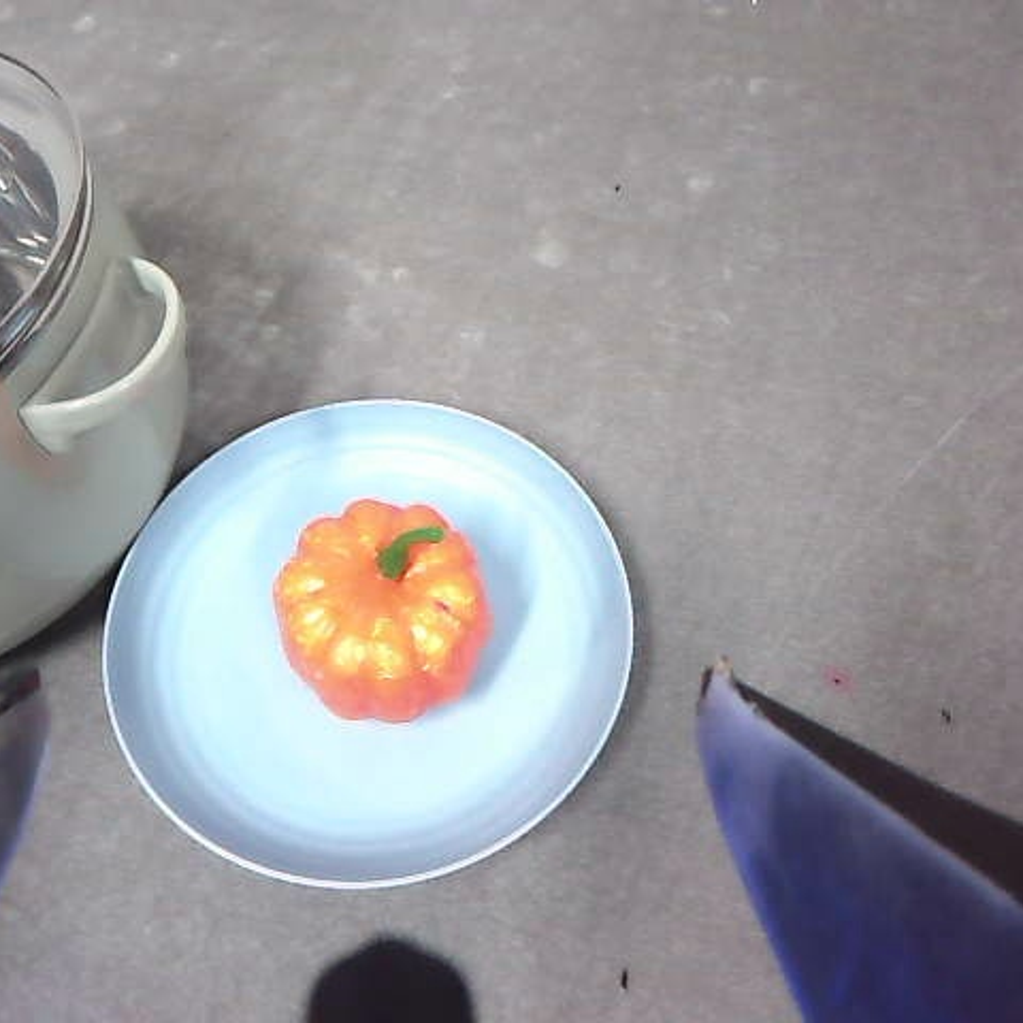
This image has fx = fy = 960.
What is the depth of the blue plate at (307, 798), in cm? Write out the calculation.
Physical span: about 19.5 cm
Edges: (105, 643), (629, 643)
Apparent span = 629 - 105 = 524 px
Depth = focal length * physical span / apparent span = 960 * 19.5 / 524 = 35.7 cm
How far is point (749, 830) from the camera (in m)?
0.116
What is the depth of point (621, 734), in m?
0.352
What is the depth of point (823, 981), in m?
0.103
